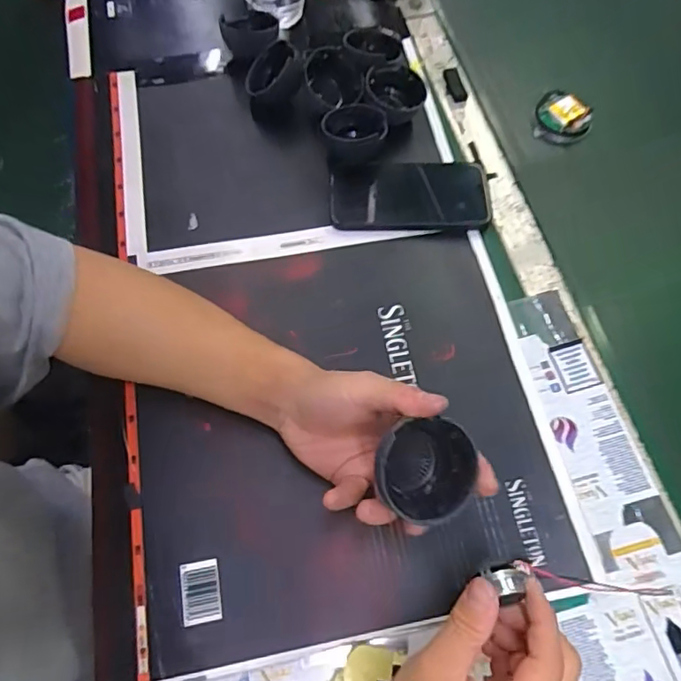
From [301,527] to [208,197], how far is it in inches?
12.73

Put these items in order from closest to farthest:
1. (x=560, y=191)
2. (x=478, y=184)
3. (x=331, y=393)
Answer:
(x=331, y=393)
(x=478, y=184)
(x=560, y=191)

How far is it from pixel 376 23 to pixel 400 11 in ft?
0.098

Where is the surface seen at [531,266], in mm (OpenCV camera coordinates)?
(172, -67, 486)

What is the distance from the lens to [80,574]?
0.481 meters

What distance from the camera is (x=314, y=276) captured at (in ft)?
1.573

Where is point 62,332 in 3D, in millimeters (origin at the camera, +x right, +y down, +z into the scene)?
(-206, -6, 399)

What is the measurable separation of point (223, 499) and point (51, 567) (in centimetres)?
14.4

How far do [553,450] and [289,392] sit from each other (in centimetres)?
21.1

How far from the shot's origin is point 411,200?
19.39 inches

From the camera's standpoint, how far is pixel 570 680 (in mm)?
278

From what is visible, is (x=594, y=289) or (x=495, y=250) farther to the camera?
(x=594, y=289)

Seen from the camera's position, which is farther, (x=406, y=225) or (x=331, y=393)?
(x=406, y=225)

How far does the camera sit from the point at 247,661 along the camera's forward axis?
358mm

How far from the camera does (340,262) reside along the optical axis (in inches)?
19.10

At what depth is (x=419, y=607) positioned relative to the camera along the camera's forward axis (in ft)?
1.218

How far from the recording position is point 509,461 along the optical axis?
41.2 centimetres

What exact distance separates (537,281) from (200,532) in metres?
0.349

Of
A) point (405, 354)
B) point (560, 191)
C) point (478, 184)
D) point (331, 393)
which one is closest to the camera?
point (331, 393)

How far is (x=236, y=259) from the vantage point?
0.482m

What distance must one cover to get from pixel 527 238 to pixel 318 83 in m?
0.260

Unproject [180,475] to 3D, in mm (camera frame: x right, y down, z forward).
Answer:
(-121, 102, 409)

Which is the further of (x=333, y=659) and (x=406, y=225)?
(x=406, y=225)
